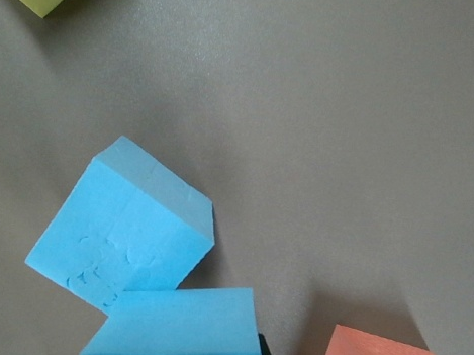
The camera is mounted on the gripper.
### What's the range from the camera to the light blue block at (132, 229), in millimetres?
167 mm

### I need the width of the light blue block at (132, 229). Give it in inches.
2.4 in

